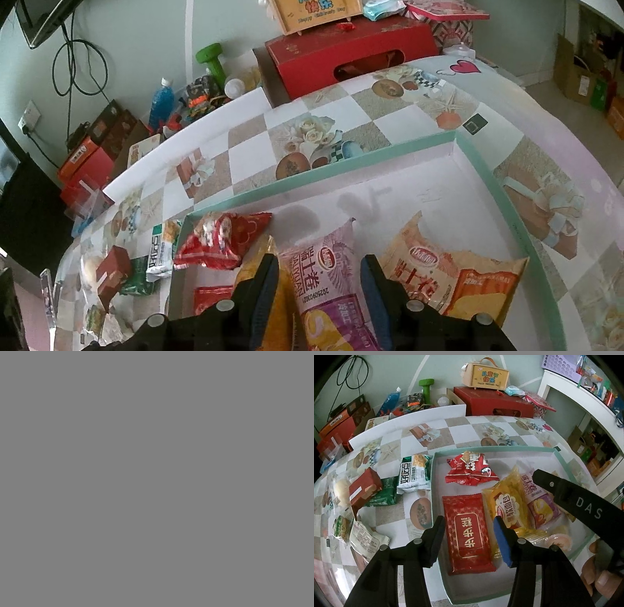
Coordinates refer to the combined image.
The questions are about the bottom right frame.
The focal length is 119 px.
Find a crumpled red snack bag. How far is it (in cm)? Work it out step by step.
Pixel: (472, 469)
Edges: (471, 486), (475, 452)
Apparent size = √((475 − 471)² + (486 − 452)²) = 34 px
Real size ≈ 4.8 cm
Distance = focal length × real size ÷ apparent size = 119 × 4.8 ÷ 34 = 16.8 cm
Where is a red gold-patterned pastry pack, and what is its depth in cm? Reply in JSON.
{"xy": [467, 533], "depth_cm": 14.7}
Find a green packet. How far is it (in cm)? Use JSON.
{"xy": [383, 494], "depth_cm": 15.5}
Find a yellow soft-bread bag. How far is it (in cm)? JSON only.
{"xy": [508, 504], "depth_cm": 13.1}
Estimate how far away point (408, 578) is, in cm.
4.3
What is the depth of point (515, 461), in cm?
23.3
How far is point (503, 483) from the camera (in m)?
0.149
